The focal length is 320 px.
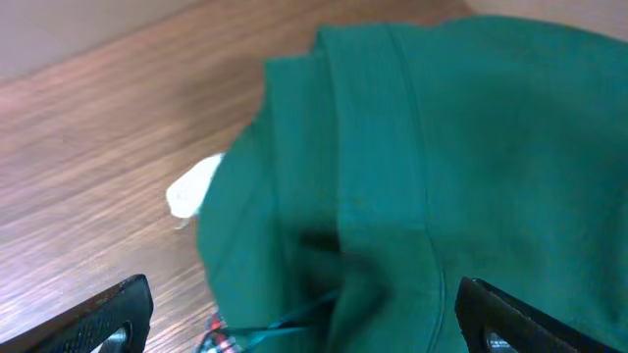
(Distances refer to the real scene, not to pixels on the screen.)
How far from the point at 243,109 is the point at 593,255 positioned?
253 mm

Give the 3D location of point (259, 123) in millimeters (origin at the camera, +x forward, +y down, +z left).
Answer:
(189, -31, 30)

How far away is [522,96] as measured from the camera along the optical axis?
0.185 m

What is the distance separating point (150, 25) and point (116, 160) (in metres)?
0.133

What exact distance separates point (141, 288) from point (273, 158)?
0.094 metres

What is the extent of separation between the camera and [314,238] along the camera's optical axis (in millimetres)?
154

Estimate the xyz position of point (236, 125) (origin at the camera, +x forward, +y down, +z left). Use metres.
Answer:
(0.271, -0.043, 0.063)

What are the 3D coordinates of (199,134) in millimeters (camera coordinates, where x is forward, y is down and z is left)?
(264, -34, 93)

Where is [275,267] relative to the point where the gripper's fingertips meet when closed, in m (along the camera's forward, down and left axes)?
(0.060, 0.010, 0.017)

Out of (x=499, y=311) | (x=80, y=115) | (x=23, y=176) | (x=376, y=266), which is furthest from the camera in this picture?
(x=80, y=115)

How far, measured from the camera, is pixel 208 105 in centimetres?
27.5

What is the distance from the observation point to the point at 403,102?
0.176 meters

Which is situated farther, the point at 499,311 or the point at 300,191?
the point at 300,191

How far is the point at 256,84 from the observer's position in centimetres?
28.6

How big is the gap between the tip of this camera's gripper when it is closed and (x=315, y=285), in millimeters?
59

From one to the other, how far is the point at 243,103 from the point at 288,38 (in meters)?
0.084

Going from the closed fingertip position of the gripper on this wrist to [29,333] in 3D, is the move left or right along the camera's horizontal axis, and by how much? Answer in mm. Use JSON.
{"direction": "left", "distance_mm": 53}

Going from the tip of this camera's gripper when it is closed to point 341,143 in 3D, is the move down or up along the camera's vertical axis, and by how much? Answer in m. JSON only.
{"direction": "up", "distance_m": 0.051}

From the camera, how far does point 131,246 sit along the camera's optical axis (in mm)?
230

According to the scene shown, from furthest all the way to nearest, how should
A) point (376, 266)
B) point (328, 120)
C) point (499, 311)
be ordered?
point (328, 120), point (376, 266), point (499, 311)

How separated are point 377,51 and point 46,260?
26.2 centimetres

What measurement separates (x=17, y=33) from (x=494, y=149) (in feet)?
1.111

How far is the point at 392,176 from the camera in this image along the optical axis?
16.2cm

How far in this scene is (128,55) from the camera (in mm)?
283

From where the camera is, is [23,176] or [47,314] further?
[23,176]

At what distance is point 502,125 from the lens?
0.595 feet

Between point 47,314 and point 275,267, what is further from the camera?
point 47,314
